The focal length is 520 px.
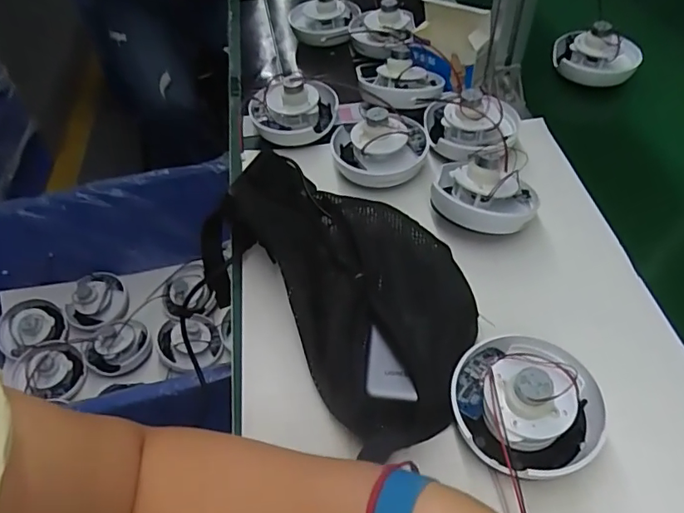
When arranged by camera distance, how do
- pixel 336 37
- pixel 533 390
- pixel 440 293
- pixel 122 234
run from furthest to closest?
pixel 122 234 → pixel 336 37 → pixel 440 293 → pixel 533 390

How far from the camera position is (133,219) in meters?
0.82

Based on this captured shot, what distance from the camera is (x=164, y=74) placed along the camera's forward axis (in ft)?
3.46

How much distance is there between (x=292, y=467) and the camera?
30.8 cm

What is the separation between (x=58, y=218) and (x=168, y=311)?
0.741 feet

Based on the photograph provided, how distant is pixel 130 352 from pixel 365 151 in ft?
1.78

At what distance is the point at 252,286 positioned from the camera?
0.52m

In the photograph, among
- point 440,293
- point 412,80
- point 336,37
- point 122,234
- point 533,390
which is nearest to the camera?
point 533,390

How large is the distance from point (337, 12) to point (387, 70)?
7.12 inches

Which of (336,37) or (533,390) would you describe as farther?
(336,37)

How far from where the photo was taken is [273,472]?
30.8 centimetres

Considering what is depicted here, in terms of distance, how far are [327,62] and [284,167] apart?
322 mm

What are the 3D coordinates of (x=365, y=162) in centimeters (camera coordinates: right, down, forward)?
(2.5, -10.2, 56.2)

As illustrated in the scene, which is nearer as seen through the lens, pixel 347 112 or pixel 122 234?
pixel 347 112

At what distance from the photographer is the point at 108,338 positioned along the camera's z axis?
825 mm

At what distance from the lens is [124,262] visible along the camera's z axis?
92.2 cm

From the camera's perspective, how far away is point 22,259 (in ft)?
2.77

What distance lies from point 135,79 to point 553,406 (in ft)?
3.58

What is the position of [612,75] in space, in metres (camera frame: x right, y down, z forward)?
(0.333, -0.224, 0.641)

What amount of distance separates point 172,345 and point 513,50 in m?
0.65

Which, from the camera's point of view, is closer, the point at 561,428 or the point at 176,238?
the point at 561,428

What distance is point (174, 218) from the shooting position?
2.748 feet

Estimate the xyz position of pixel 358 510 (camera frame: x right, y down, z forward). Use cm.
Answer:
(0.9, 13.7, 28.0)
